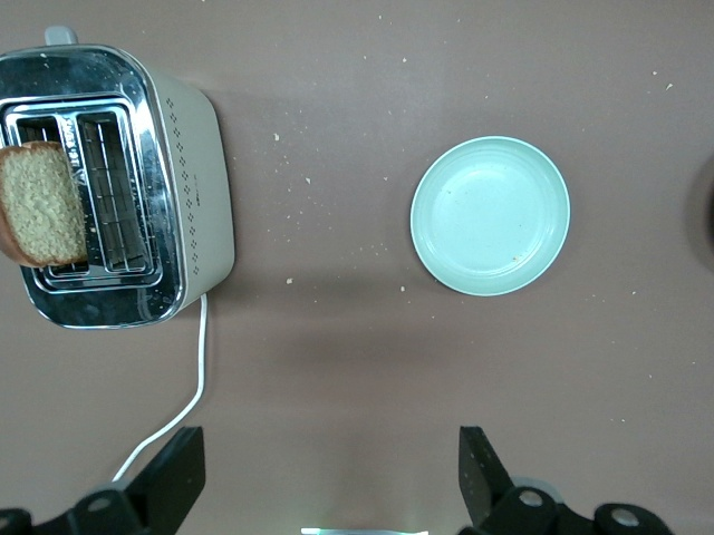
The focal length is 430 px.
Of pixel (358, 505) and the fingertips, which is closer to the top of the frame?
The fingertips
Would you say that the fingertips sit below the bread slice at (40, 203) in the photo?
Yes
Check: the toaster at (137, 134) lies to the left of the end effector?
Yes
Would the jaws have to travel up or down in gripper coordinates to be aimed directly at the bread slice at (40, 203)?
up
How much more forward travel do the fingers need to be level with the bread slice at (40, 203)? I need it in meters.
0.208
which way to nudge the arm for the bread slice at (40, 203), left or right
left
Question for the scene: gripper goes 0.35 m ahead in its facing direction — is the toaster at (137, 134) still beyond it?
No
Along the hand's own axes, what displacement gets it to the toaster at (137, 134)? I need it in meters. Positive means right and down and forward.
(-0.180, -0.161, 0.216)
